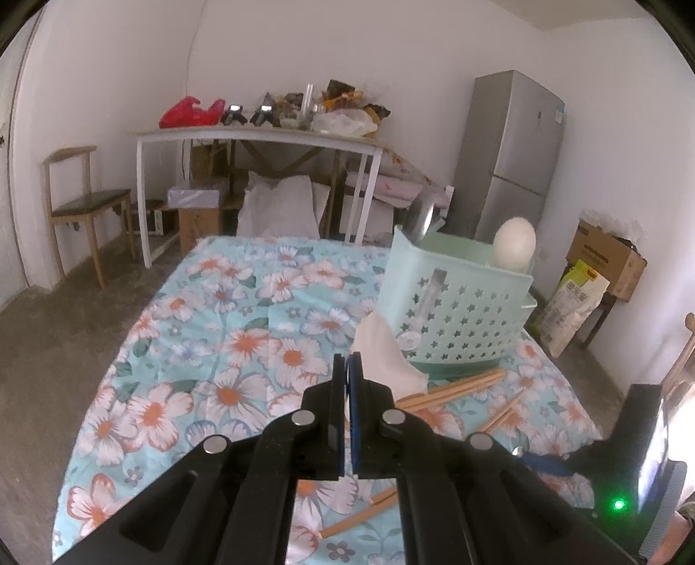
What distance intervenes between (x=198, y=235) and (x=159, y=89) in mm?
1424

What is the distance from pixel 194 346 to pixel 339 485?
195mm

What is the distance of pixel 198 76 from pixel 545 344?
10.518 feet

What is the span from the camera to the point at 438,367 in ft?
0.908

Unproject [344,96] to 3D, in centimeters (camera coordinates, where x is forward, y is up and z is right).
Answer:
(132.5, 105.2, -1.1)

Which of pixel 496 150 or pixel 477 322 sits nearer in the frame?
pixel 477 322

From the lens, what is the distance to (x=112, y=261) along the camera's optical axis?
1.182 metres

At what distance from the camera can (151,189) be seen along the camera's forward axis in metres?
1.679

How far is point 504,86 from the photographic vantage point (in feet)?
4.647

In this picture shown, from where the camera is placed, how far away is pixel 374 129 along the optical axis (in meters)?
1.053

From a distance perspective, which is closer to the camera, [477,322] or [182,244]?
[477,322]

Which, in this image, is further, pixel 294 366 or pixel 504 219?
pixel 504 219

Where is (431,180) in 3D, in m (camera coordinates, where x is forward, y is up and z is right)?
(2.232, 0.885, 0.729)

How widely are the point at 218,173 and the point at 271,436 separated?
2.038 metres

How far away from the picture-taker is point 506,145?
1560 mm

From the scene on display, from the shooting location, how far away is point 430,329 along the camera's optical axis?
250 mm

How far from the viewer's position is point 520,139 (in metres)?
1.529

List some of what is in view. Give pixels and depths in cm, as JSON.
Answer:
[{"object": "pale green plastic basket", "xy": [455, 308], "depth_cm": 23.8}, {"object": "white spoon bowl", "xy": [515, 243], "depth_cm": 23.7}, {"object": "flowered tablecloth", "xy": [233, 336], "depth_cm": 27.5}, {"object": "metal spoon bowl", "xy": [422, 220], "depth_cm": 22.2}, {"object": "white ceramic spoon", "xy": [385, 358], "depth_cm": 14.9}]
